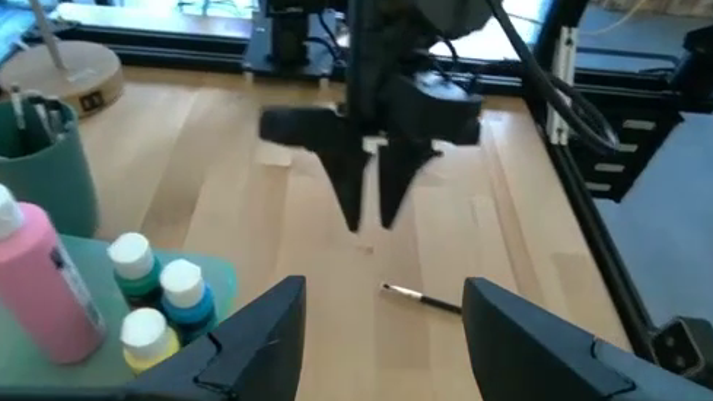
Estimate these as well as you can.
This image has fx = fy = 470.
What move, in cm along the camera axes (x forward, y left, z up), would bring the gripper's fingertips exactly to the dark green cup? 25.5, 24.4, 5.6
